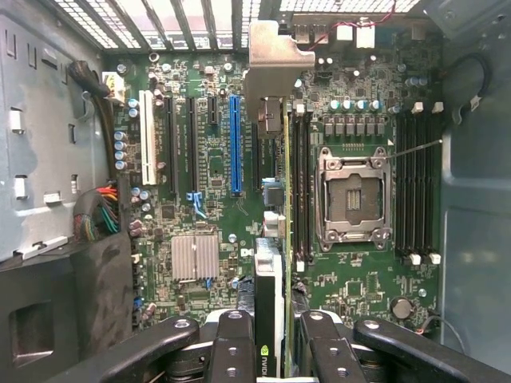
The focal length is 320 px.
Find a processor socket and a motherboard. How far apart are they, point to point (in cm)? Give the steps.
Processor socket: at (352, 185), depth ~ 31.0 cm
Motherboard: at (200, 167), depth ~ 30.5 cm
Offset in the image plane ~ 15.0 cm
Depth offset = 31.0 - 30.5 = 0.5 cm
Straight-line distance = sqrt(offset in the image plane**2 + depth offset**2) = sqrt(15.0**2 + 0.5**2) = 15.0 cm
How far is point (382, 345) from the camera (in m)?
0.092
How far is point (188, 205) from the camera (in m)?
0.306
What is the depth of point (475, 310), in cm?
27.7
